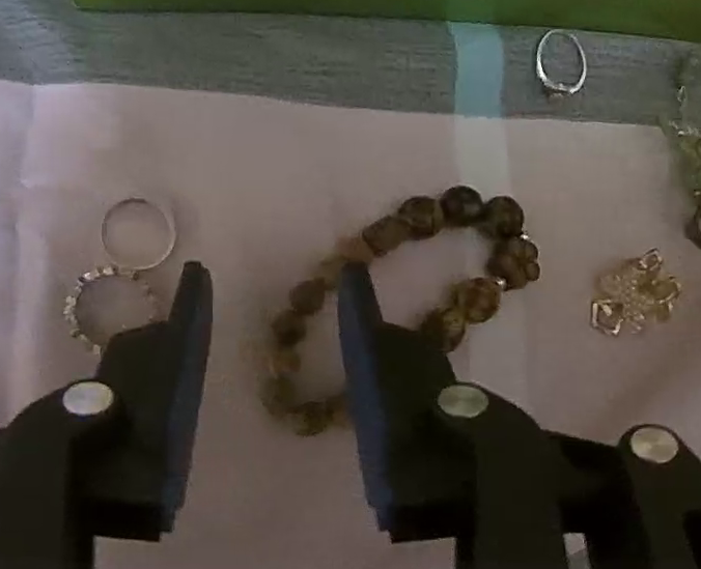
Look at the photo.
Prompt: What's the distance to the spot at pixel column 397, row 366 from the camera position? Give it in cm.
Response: around 9.6 centimetres

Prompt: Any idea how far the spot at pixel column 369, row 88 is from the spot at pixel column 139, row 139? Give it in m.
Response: around 0.061 metres

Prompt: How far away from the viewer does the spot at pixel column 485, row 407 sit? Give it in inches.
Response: around 3.4 inches

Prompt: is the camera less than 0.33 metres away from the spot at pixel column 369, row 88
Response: yep

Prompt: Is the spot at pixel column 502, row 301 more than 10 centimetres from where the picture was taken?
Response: yep

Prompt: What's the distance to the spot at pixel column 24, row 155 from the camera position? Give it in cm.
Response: around 14.0 centimetres

